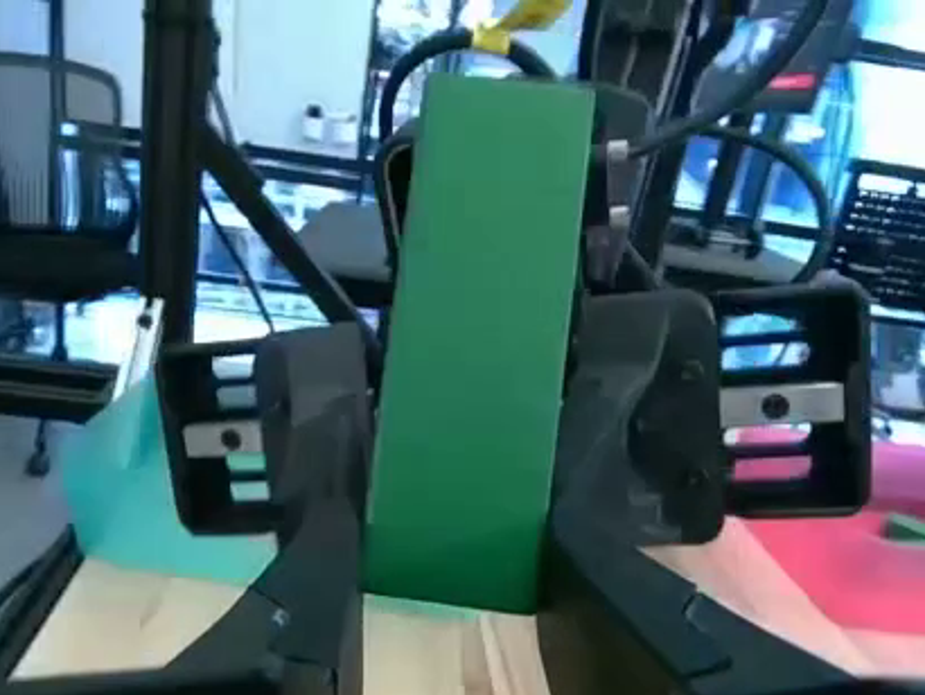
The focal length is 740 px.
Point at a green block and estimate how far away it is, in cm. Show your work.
Location: (506, 132)
Opposite edges: (447, 601), (509, 82)
Size in the image = sqrt((509 - 447)^2 + (601 - 82)^2) = 523 px
Real size: about 7.1 cm
Distance from the camera = focal length * real size / size in the image = 740 * 7.1 / 523 = 10.0 cm
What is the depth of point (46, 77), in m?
2.40
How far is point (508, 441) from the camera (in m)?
0.10
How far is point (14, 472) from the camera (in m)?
2.09
